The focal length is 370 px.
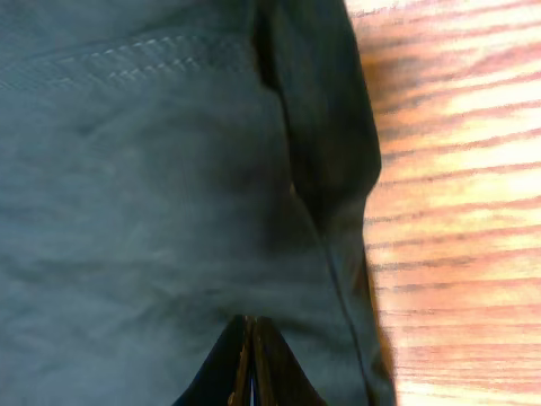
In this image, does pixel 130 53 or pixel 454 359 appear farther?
pixel 454 359

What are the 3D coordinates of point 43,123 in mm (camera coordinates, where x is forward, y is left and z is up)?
(131, 85, 30)

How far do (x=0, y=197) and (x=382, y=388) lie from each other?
17.4 cm

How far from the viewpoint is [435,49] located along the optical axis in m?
0.103

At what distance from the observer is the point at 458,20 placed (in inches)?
3.94

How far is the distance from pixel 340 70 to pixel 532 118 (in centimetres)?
5.5

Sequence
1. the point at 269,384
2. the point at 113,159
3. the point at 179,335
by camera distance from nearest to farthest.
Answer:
the point at 269,384 < the point at 113,159 < the point at 179,335

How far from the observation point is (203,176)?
4.97 inches

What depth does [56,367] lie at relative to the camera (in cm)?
17.6

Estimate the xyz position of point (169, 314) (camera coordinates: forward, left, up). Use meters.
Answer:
(0.151, 0.042, -0.047)

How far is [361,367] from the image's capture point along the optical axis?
0.145 m

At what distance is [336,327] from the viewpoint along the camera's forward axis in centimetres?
14.1

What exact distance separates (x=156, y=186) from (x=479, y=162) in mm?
106

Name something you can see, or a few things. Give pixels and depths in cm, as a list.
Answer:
- black cloth (96,181): 13.6 cm

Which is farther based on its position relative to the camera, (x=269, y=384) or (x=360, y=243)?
(x=360, y=243)

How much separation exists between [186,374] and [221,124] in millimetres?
114

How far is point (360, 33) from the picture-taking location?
10.4 centimetres

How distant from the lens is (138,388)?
17.2 cm
